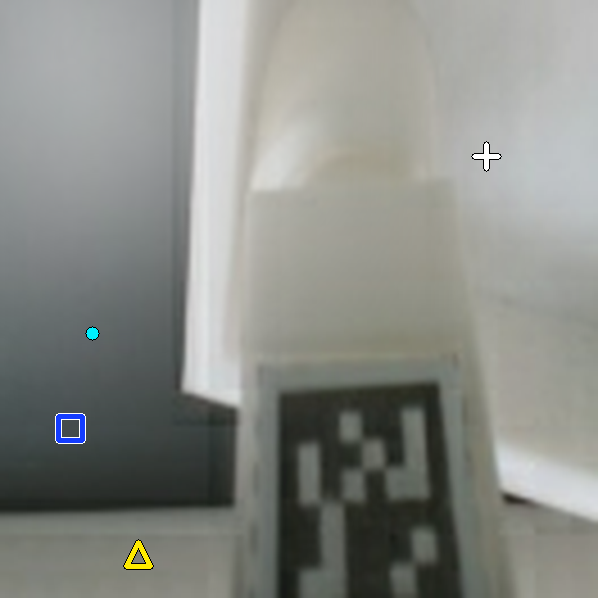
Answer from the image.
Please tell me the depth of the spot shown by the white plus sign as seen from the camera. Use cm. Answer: 14.0 centimeters.
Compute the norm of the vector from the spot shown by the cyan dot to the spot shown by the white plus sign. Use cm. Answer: 9.3 centimeters.
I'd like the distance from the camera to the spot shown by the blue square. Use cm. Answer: 18.5 centimeters.
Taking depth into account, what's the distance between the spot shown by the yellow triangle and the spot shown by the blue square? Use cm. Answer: 2.7 centimeters.
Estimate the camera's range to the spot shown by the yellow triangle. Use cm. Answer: 19.4 centimeters.
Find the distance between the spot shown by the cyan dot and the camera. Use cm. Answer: 17.1 centimeters.
